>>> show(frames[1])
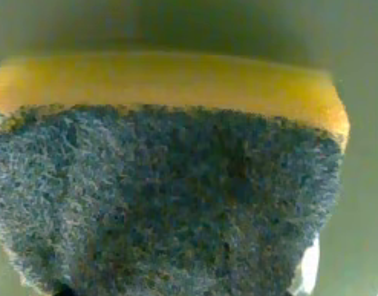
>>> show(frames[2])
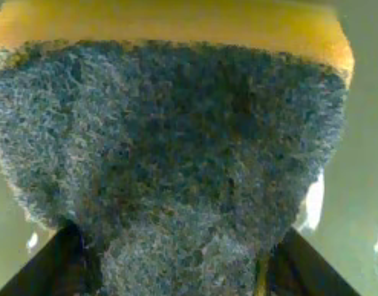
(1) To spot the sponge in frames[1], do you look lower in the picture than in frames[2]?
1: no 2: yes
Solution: 2
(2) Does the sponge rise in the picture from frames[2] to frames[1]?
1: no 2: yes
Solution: 1
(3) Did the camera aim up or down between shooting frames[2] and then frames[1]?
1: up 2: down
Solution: 1
